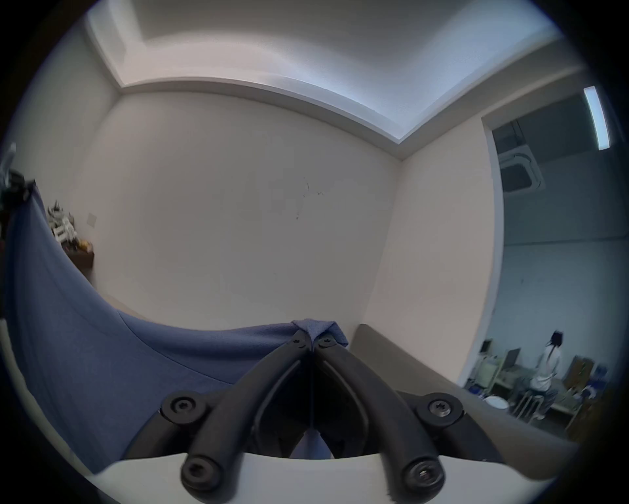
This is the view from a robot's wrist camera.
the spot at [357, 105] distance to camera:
1185 mm
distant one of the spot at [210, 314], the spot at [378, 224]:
the spot at [378, 224]
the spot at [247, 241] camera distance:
1101 mm
